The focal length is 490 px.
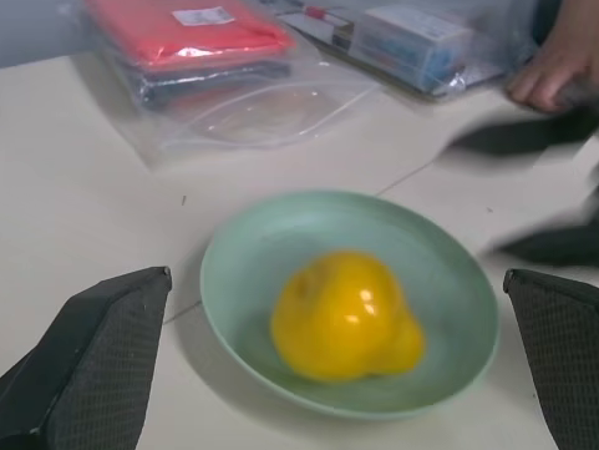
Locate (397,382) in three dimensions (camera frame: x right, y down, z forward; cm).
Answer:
(5.6, 8.9, 27.4)

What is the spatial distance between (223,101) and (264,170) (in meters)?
0.097

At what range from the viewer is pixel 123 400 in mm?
75

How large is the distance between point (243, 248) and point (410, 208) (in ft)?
0.443

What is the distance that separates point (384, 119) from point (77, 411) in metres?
0.509

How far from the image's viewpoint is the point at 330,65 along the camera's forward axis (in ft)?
1.790

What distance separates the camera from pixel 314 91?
52.3 cm

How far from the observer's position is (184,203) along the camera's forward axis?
381mm

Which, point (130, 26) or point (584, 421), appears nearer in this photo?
point (584, 421)

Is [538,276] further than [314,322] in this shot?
No

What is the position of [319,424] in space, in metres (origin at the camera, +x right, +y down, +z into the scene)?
(0.010, 0.106, 0.255)

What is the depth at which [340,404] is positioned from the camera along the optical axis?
0.257 metres

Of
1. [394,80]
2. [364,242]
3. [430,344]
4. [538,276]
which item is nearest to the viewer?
[538,276]

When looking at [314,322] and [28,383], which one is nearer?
[28,383]

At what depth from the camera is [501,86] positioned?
661 mm

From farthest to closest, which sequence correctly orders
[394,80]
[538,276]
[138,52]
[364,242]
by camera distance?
[394,80], [138,52], [364,242], [538,276]

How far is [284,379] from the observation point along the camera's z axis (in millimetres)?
266

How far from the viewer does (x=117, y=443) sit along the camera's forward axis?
2.84 inches

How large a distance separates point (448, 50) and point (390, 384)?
0.431m

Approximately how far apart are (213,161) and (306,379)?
8.94 inches

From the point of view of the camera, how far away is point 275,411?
256 mm

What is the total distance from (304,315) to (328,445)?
69 mm

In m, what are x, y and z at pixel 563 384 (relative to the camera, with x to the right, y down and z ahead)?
(0.045, 0.027, 0.082)
